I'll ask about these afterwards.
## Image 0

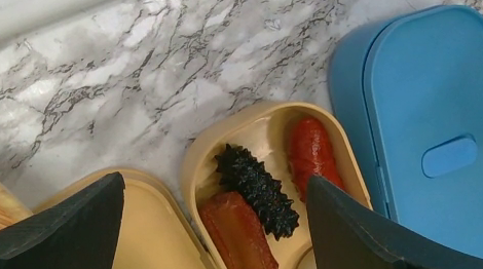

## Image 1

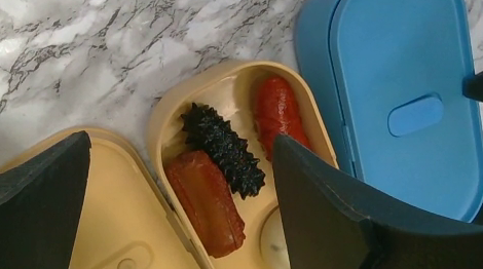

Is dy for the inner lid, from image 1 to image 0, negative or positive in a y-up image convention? negative
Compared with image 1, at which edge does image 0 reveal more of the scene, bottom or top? top
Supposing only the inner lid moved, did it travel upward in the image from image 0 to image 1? yes
